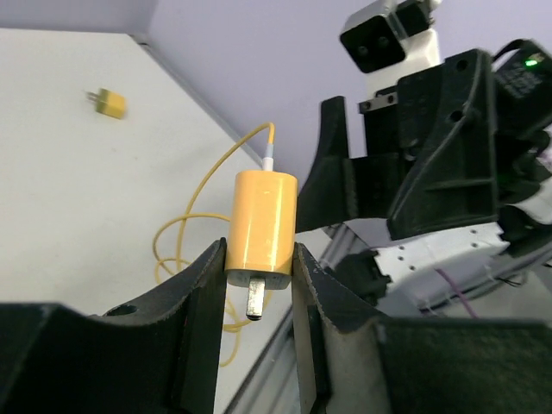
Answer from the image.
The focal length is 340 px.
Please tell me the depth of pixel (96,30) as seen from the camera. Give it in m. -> Approx. 0.742 m.
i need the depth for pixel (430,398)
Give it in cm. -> Approx. 2.9 cm.
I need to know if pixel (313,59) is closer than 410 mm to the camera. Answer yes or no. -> No.
